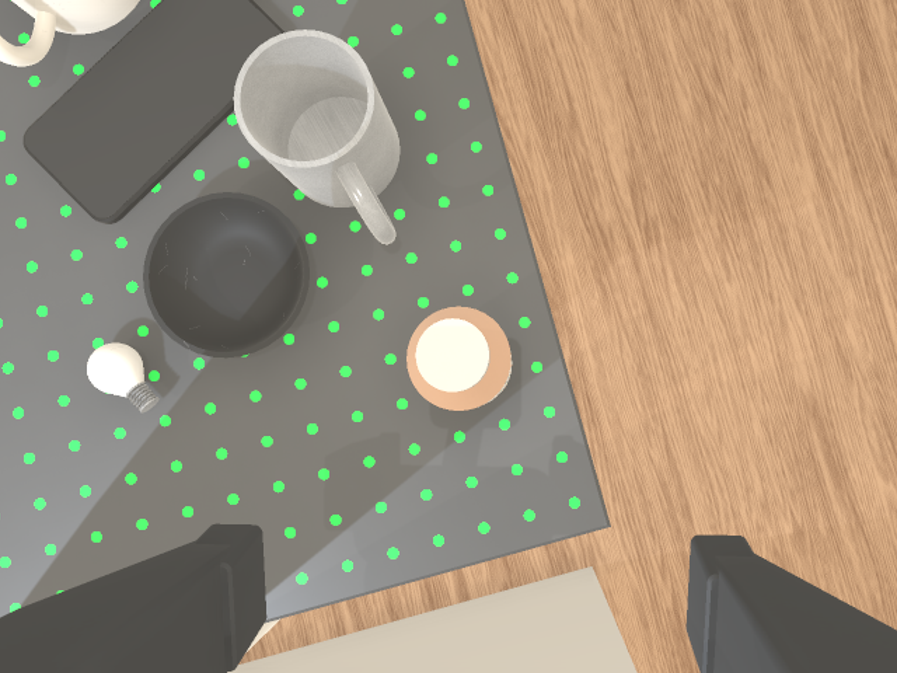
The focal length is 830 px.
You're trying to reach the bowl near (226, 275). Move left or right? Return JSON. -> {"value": "left"}
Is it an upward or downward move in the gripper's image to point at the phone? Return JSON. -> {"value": "up"}
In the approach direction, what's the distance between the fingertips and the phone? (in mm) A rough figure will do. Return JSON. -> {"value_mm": 341}
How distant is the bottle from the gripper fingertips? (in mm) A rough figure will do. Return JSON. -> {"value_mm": 203}
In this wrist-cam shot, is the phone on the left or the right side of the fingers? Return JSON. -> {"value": "left"}
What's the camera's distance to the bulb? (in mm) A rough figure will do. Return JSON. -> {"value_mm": 435}
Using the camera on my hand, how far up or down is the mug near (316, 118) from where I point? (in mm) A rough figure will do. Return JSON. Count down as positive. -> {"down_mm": -100}
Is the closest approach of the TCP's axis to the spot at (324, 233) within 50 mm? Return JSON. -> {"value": false}
